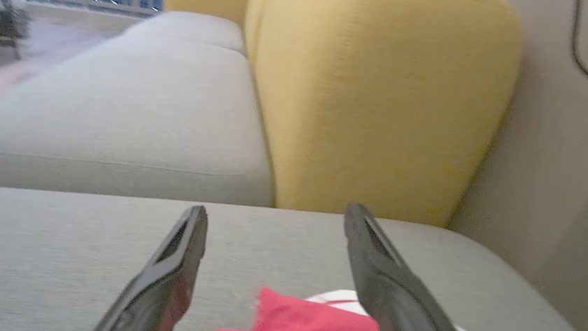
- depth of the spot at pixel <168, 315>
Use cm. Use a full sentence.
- Judging by eye, the spot at pixel <168, 315> is 7.7 cm from the camera.
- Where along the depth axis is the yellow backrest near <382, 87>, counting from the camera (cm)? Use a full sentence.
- The distance from the camera to the yellow backrest near <382, 87> is 47.4 cm.
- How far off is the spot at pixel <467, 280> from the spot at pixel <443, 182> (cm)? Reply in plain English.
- Straight-line distance, the spot at pixel <443, 182> to the spot at pixel <467, 280>: 19.1 cm.
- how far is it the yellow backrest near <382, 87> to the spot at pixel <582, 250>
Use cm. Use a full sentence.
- As the crow flies, the yellow backrest near <382, 87> to the spot at pixel <582, 250> is 30.3 cm.
